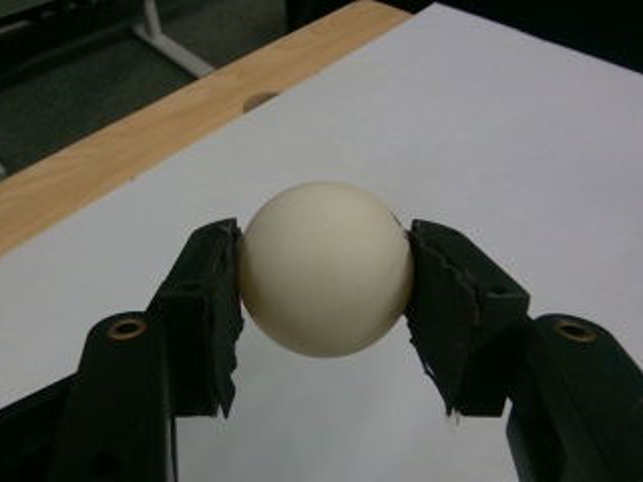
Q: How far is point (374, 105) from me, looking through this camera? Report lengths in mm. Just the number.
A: 377
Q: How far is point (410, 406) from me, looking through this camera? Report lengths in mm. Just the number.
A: 220
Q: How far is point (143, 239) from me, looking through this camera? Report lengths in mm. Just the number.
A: 272
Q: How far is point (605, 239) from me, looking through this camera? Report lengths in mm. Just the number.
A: 299
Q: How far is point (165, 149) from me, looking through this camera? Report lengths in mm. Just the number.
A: 359
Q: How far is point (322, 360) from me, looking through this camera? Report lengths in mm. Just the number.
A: 231
